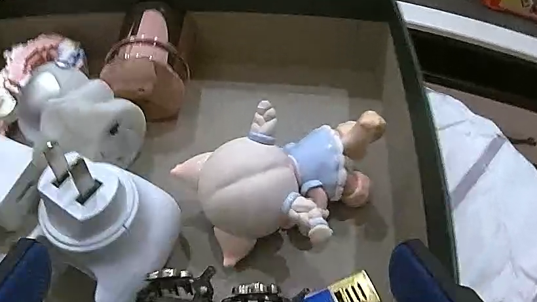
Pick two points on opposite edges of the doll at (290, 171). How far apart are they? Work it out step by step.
True size ≈ 7.6 cm
Edge pixels: (209, 219), (382, 119)
Size in pixels = √((382 − 209)² + (219 − 119)²) = 200 px
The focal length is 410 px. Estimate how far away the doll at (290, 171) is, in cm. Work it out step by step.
Distance = focal length × true size / size in pixels = 410 × 7.6 / 200 = 15.6 cm
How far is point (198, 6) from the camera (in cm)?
22.2
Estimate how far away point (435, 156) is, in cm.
12.4
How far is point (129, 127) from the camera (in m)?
0.185
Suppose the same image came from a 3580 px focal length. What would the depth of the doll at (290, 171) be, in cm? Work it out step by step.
Distance = focal length × true size / size in pixels = 3580 × 7.6 / 200 = 136.0 cm
